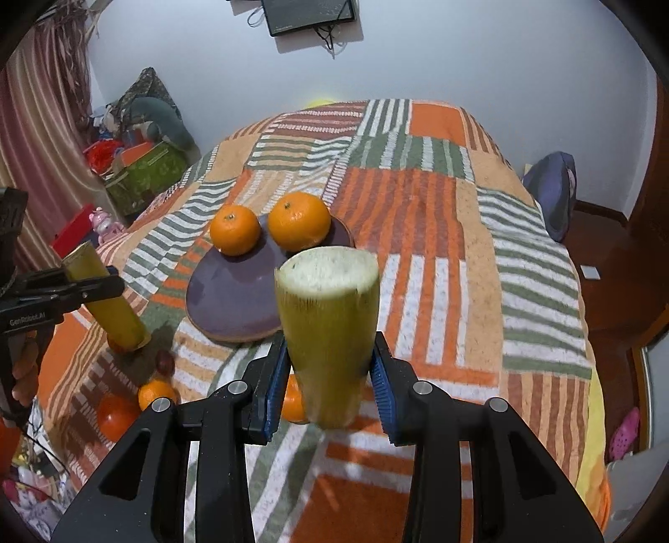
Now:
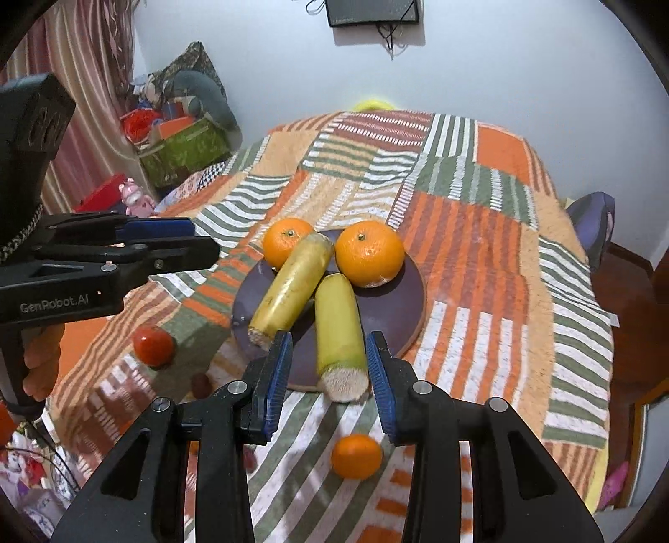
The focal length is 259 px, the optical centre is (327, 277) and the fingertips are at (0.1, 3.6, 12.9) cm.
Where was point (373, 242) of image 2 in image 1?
[296, 207]
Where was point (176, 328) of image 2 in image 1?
[145, 321]
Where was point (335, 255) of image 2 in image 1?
[268, 226]
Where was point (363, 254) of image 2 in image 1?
[288, 218]
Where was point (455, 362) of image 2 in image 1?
[387, 301]
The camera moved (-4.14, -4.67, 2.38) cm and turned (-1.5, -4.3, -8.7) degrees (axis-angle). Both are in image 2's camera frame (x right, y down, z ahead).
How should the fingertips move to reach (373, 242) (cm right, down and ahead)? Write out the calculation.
In image 1: (296, 207)
Lens distortion: small
Without the rotation = (296, 207) rotated by (1.5, 4.3, 8.7) degrees = (327, 198)
Parallax in x = 327 - 373 = -46 px
Pixels from centre = 327 - 327 = 0 px
Depth = (focal length * move right - pixels from centre * move ahead) / parallax = (259 * (-4.14) - 0 * 2.38) / (-46) = (-1072.26 - 0) / (-46) = -1072.26 / (-46) = 23.3 cm
Right of the camera = (x - centre x) * depth / focal length = (373 - 327) * 23.3 / 259 = 4.1 cm
Down from the camera = (y - centre y) * depth / focal length = (242 - 277) * 23.3 / 259 = -3.1 cm
Offset = (right, down, depth) - fingertips = (4.1, -3.1, 23.3) - (0.1, 3.6, 12.9) = (4.0, -6.7, 10.4) cm
Between the fingers? no
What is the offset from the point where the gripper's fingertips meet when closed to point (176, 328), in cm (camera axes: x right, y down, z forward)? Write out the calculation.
In image 1: (145, 321)
Lens distortion: too large to triangulate
Depth: about 26.6 cm
Right of the camera: about -18.0 cm
Down from the camera: about 6.1 cm
Offset = (right, down, depth) - fingertips = (-18.0, 6.1, 26.6) - (0.1, 3.6, 12.9) = (-18.1, 2.5, 13.7) cm
Between the fingers? no
